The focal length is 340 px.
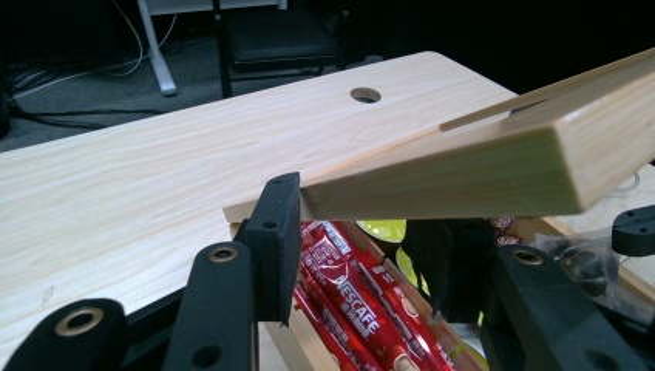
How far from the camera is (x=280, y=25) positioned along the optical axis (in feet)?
4.116

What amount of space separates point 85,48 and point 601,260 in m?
1.919

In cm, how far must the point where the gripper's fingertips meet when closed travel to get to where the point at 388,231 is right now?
13.7

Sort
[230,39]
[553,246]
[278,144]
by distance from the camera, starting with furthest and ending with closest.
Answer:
1. [230,39]
2. [278,144]
3. [553,246]

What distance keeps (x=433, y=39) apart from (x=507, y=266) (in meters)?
1.539

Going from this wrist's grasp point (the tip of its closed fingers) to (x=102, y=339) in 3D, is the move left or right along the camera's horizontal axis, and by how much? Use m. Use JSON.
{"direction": "left", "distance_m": 0.045}

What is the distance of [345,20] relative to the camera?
3.968ft

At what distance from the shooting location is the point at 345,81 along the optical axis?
1.852 feet

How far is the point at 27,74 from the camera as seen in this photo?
161.8 cm

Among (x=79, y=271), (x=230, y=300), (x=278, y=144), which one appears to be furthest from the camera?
(x=278, y=144)

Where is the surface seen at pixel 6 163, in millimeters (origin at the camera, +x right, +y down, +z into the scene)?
(-352, -25, 366)

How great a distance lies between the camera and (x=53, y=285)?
0.272 meters

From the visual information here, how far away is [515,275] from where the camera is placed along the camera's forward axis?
0.065 meters

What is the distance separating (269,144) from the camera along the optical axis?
42.6 cm

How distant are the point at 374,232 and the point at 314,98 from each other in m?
0.329

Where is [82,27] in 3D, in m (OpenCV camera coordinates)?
(-1.045, -0.676, 1.418)

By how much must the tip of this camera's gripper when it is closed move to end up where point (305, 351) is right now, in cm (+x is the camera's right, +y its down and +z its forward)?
(-2.2, 8.3, 6.9)

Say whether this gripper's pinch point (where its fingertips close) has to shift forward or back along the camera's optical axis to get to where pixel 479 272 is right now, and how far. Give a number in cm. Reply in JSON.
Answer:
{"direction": "back", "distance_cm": 3.6}

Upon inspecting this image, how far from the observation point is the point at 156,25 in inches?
72.89

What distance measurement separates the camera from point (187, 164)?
0.387 m

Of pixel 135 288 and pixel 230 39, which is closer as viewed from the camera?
pixel 135 288

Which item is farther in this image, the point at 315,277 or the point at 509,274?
the point at 315,277

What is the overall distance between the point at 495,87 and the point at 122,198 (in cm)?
60.4

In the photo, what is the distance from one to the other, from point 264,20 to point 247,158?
106.4 centimetres

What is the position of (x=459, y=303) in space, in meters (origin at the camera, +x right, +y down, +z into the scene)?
(0.031, 0.028, 0.079)

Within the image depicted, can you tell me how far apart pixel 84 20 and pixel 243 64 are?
86.3cm

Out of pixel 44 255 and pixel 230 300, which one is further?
pixel 44 255
